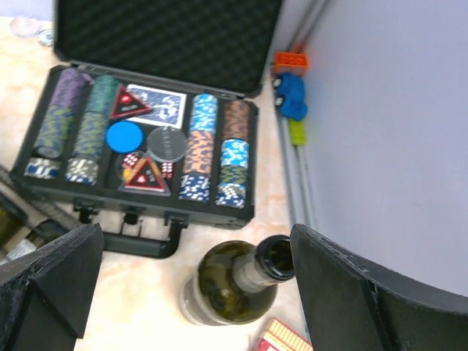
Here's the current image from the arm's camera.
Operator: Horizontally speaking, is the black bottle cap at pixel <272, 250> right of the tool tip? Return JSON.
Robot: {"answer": true}
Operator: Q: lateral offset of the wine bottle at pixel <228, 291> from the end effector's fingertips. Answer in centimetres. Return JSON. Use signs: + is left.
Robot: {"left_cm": -2.5}
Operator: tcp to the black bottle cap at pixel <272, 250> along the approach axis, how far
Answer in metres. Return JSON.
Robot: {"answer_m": 0.023}
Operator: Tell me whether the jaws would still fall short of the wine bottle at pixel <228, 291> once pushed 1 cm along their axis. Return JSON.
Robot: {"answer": true}
